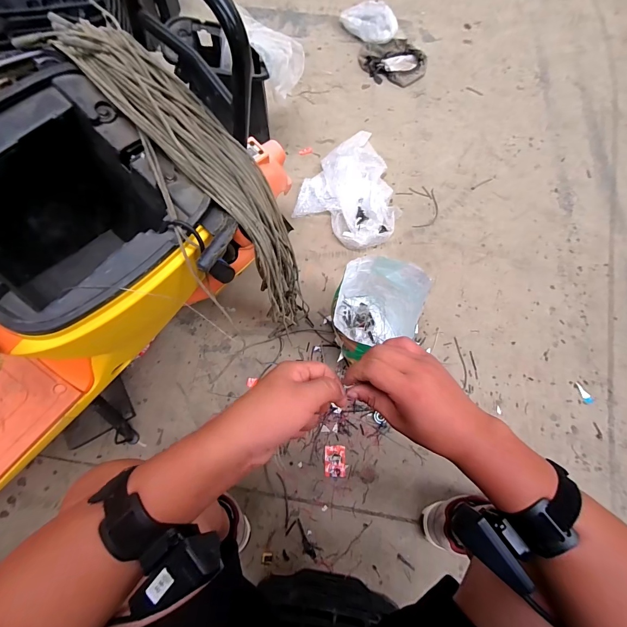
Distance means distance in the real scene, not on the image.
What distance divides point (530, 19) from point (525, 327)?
174.7 centimetres

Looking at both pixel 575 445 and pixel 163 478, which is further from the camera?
pixel 575 445

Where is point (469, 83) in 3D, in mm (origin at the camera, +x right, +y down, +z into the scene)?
(693, -1018, 1414)

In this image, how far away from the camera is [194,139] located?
1.267 ft

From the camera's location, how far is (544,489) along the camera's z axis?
26.6 centimetres

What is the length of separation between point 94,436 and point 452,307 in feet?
3.395

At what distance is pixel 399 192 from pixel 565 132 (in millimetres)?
830

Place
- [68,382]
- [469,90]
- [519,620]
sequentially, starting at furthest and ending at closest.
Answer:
[469,90]
[68,382]
[519,620]

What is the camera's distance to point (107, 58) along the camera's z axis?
0.371 meters

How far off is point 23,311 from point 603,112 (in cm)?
208.5

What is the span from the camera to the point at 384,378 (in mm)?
285

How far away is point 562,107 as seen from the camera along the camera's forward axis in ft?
4.542

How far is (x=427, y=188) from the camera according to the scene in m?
1.158

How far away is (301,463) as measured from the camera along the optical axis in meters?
0.789

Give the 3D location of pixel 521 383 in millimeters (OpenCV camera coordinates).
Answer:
(571, 193, 873)

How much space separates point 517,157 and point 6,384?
1.696m

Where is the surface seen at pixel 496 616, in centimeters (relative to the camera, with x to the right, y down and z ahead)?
(18.4, 30.5, 32.1)

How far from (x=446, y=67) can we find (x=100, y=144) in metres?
1.646

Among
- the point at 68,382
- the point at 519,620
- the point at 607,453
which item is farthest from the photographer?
the point at 607,453

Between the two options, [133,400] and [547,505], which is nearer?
[547,505]

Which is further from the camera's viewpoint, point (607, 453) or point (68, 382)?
point (607, 453)

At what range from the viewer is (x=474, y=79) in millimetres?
1431

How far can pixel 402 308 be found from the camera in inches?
33.16
